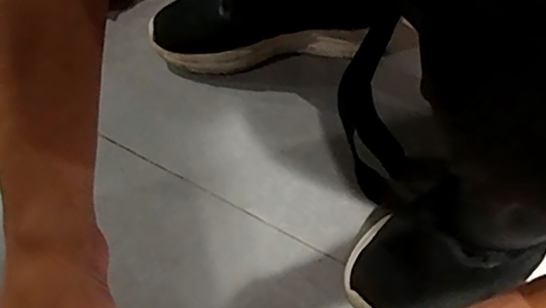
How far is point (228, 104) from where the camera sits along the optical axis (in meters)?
0.525

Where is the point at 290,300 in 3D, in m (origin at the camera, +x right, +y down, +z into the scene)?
(0.013, 0.119, 0.425)

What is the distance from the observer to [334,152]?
507 millimetres

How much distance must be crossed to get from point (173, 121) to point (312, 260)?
0.633 ft

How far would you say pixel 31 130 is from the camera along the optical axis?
0.205 meters

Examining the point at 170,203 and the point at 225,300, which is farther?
the point at 170,203

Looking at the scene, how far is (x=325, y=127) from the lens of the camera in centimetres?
51.9

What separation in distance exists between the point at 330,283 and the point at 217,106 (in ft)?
0.677

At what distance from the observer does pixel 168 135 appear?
0.500 meters

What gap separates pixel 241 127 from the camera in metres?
0.509

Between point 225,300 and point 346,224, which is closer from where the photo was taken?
point 225,300

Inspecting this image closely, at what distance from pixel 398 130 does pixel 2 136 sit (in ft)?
1.366

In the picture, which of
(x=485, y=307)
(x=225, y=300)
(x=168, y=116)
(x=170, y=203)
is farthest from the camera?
(x=168, y=116)

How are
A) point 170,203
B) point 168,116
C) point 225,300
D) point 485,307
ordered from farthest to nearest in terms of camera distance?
point 168,116
point 170,203
point 225,300
point 485,307

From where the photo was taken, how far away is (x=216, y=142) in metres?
0.500

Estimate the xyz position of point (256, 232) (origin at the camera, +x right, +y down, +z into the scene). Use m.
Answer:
(-0.015, 0.068, 0.454)

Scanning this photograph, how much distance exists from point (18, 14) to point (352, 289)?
1.017ft

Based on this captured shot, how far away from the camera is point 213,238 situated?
0.445 meters

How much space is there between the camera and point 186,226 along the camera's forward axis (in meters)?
0.449

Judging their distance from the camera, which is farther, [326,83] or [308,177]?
[326,83]

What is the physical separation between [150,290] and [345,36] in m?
0.317

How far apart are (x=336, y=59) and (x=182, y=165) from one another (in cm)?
21.3

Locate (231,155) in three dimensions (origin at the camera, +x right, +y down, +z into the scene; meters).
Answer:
(-0.041, 0.002, 0.492)
